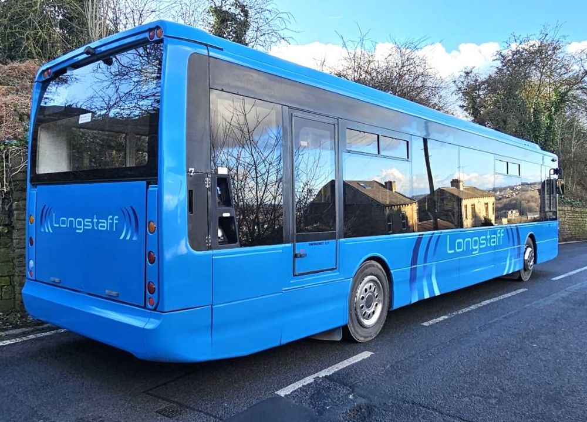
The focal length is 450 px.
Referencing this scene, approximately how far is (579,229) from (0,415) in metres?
26.0

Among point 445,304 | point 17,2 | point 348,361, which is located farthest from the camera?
point 17,2

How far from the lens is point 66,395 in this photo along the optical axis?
3.75 m

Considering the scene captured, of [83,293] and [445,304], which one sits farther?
[445,304]

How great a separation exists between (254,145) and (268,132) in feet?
0.71

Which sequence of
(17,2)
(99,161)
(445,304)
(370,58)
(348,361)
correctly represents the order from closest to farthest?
(99,161)
(348,361)
(445,304)
(17,2)
(370,58)

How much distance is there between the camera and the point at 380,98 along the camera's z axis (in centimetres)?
557

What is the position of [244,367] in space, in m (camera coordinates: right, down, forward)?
(-0.48, 1.54, 4.40)

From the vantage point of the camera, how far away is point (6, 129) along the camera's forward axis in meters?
7.66

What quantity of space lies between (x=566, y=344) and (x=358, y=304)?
2583 millimetres

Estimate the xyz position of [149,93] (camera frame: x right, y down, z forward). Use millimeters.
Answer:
(-1128, -922, 3523)

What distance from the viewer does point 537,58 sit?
22.6 meters

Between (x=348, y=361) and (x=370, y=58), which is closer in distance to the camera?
(x=348, y=361)

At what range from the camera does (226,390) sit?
3.88 meters

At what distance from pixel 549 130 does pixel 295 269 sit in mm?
23203

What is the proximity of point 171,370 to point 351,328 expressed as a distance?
1986mm

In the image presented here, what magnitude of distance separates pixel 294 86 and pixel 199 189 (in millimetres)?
1552

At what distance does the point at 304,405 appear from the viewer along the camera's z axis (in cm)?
363

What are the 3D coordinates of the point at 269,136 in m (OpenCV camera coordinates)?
(-0.22, -0.68, 4.07)

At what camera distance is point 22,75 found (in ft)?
35.5

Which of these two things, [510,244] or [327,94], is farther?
[510,244]

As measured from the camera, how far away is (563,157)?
24.9 metres

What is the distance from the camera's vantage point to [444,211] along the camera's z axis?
662 centimetres
